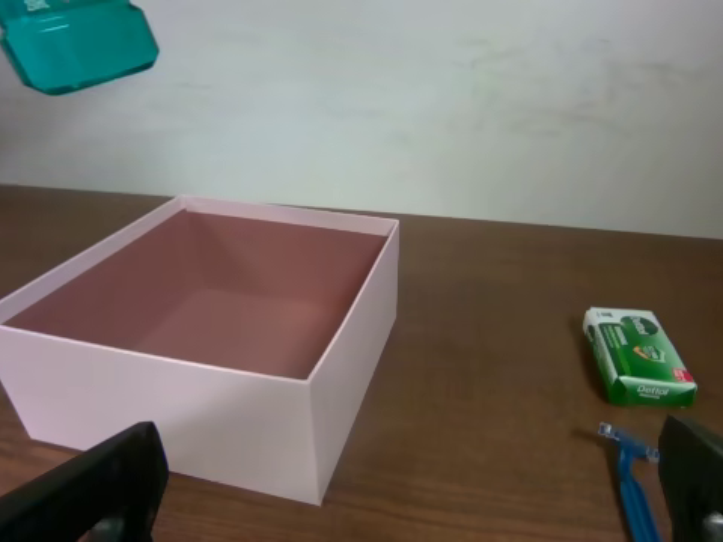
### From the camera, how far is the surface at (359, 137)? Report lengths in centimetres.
Maybe 59.8 cm.

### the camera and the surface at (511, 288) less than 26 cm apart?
No

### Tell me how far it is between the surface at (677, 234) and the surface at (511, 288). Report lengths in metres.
Around 0.270 m.

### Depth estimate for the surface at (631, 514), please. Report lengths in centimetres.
About 25.6 cm from the camera.

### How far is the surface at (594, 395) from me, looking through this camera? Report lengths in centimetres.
Roughly 34.1 cm from the viewpoint.

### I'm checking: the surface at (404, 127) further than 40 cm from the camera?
Yes

